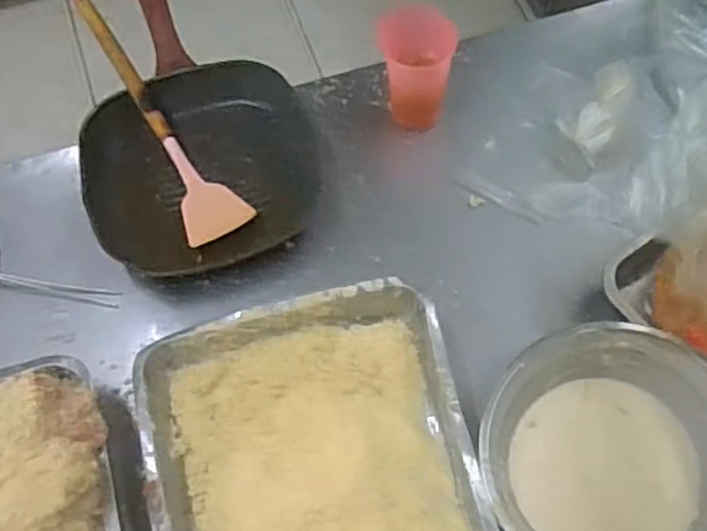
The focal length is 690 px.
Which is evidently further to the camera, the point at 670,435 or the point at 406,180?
the point at 406,180

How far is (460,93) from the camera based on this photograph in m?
0.85

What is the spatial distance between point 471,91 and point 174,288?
0.41m

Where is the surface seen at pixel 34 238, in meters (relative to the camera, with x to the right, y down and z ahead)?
(-0.333, -0.023, 0.773)

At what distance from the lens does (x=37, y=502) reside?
1.811 feet

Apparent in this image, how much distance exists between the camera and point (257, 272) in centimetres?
74.9

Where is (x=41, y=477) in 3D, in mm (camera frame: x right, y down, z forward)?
(-251, 174, 561)

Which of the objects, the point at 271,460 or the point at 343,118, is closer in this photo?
the point at 271,460

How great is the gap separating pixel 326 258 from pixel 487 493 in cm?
31.1

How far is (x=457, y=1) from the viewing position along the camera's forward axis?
7.911ft

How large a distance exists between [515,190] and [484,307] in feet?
0.48

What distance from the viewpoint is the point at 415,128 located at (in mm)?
818

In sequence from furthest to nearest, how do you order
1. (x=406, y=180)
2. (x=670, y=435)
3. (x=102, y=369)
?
(x=406, y=180), (x=102, y=369), (x=670, y=435)

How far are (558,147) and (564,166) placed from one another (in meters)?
0.03

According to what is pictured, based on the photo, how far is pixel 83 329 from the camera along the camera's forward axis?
2.378ft

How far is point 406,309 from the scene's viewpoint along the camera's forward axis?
667mm

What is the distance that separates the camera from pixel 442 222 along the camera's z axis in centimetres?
75.4

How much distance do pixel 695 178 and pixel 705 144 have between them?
0.04 meters

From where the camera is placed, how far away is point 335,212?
76.3 centimetres

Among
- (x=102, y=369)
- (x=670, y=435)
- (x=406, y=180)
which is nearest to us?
(x=670, y=435)

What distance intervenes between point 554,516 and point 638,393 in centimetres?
14.7

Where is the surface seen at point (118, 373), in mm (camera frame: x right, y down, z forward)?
(-235, 112, 710)

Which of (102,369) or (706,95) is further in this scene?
(102,369)
